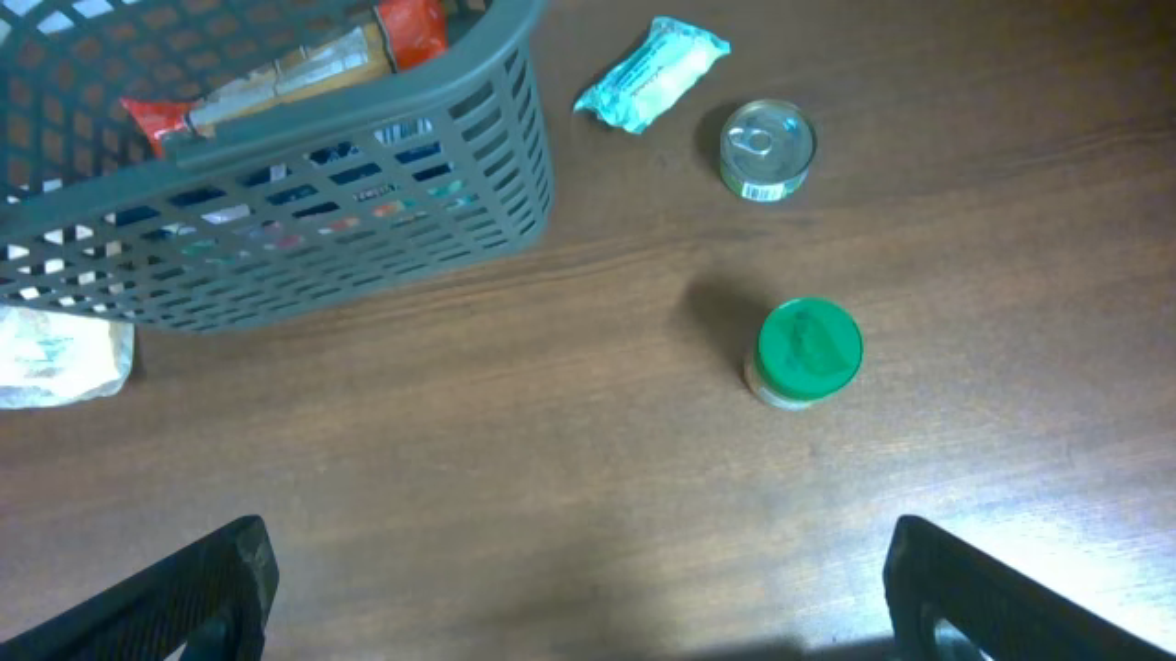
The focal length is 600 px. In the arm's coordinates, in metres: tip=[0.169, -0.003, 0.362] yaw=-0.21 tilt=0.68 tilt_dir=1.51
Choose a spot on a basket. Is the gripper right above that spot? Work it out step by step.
Basket: at (373, 186)
Spot straight below the gripper: (645, 490)
Offset right in the picture ~ -0.134 m
Offset up in the picture ~ 0.159 m
Picture right, in the arm's axes = (cos(yaw), sin(yaw)) = (cos(-0.21), sin(-0.21)) = (0.978, -0.208)
Picture up, in the arm's axes = (-sin(yaw), cos(yaw)) = (0.208, 0.978)
Move = offset right * picture right + offset up * picture up = -0.134 * (0.978, -0.208) + 0.159 * (0.208, 0.978) = (-0.098, 0.183) m
Goal = tip + move = (0.169, -0.003) + (-0.098, 0.183) = (0.071, 0.180) m
Distance to move = sqrt((-0.098)**2 + 0.183**2) = 0.208 m
Lined up (within 0.02 m)? 0.208 >= 0.02, so no
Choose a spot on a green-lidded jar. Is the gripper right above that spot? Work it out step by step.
Green-lidded jar: at (805, 355)
Spot straight below the gripper: (645, 490)
Offset right in the picture ~ 0.106 m
Offset up in the picture ~ 0.087 m
Picture right, in the arm's axes = (cos(yaw), sin(yaw)) = (cos(-0.21), sin(-0.21)) = (0.978, -0.208)
Picture up, in the arm's axes = (-sin(yaw), cos(yaw)) = (0.208, 0.978)
Move = offset right * picture right + offset up * picture up = 0.106 * (0.978, -0.208) + 0.087 * (0.208, 0.978) = (0.122, 0.063) m
Goal = tip + move = (0.169, -0.003) + (0.122, 0.063) = (0.291, 0.060) m
Distance to move = sqrt(0.122**2 + 0.063**2) = 0.137 m
Lined up (within 0.02 m)? 0.137 >= 0.02, so no
